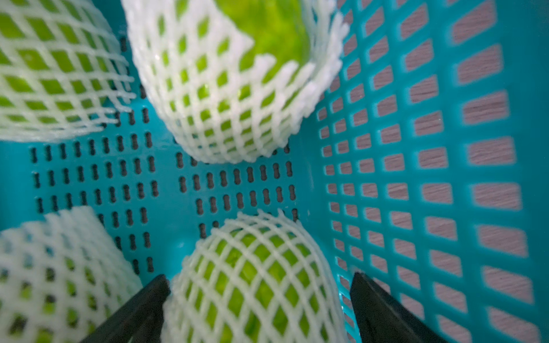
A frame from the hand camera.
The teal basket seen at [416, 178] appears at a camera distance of 67 millimeters.
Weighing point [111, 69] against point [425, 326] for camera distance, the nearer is point [425, 326].
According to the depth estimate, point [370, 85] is 80 millimeters from the camera.
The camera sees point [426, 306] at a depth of 69 millimeters.
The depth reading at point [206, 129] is 77 millimeters.
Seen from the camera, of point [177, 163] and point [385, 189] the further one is point [177, 163].
